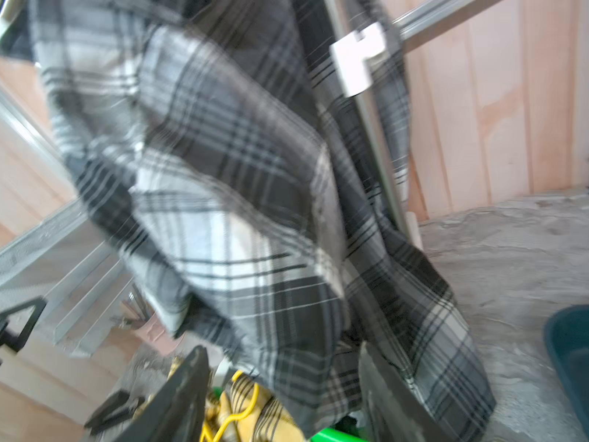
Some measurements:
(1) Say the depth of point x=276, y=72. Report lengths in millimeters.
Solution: Estimated at 227 mm.
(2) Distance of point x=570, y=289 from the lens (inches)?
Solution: Close to 14.4 in.
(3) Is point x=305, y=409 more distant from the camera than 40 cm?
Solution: Nope
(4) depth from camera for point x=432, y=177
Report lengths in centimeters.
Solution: Its depth is about 53.9 cm.
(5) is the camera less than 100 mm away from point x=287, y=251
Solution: Nope
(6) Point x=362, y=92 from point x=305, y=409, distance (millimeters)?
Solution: Straight line: 282 mm.
